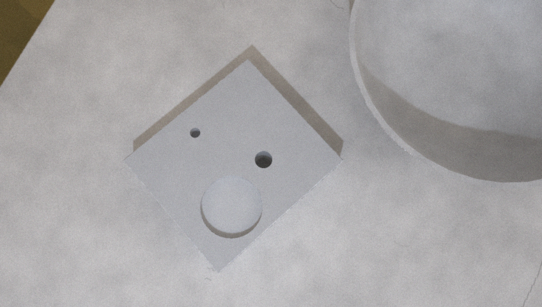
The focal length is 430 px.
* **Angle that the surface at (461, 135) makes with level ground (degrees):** 9 deg
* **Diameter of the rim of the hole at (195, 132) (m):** 0.006m
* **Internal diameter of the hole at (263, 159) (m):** 0.010m
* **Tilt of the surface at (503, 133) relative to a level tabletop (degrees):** 38 deg
